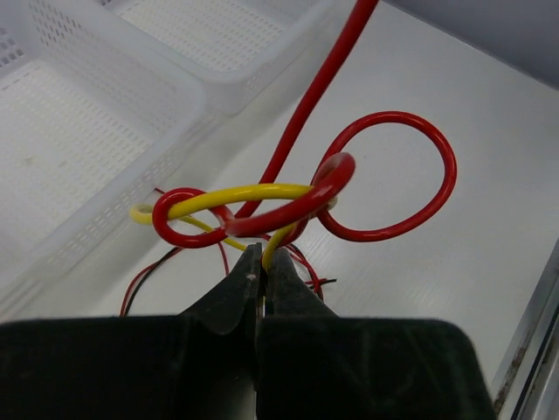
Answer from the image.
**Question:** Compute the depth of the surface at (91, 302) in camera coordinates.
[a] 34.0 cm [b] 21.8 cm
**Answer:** [a]

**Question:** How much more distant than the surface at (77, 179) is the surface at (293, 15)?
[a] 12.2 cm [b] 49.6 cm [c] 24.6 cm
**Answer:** [a]

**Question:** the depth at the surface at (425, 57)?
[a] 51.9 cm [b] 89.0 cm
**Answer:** [a]

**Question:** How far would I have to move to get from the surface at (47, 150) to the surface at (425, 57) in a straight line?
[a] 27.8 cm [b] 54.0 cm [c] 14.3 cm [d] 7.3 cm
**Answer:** [b]

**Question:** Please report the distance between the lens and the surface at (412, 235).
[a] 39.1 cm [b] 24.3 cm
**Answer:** [a]

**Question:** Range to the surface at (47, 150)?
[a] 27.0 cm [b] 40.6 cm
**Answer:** [b]

